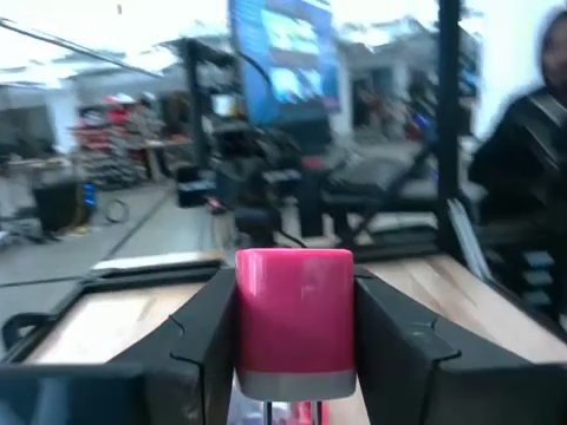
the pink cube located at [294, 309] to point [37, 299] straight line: 3.25 m
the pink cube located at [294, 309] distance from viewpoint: 0.09 m
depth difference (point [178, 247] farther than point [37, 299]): 0.76 m
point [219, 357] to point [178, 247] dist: 3.53 m
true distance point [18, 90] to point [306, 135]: 4.81 m
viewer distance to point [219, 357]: 0.07 m
